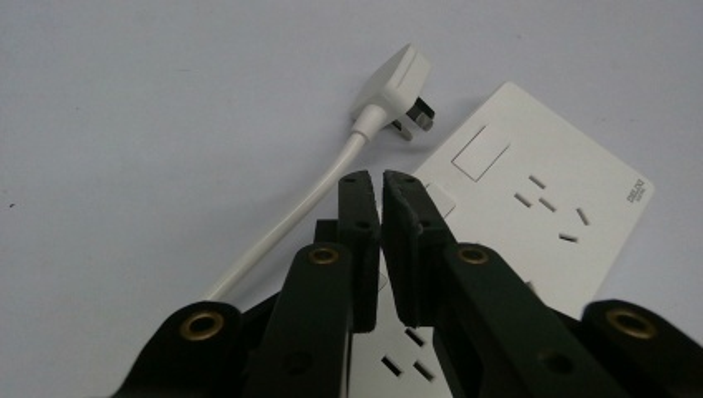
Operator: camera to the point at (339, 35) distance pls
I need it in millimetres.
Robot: Roughly 217 mm.
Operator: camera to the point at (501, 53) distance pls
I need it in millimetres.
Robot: Roughly 226 mm.
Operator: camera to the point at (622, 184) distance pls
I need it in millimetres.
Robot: Roughly 161 mm.
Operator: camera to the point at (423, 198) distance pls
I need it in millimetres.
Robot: Roughly 91 mm.
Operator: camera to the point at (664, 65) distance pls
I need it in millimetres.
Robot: Roughly 236 mm.
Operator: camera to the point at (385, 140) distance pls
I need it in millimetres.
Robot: Roughly 189 mm.
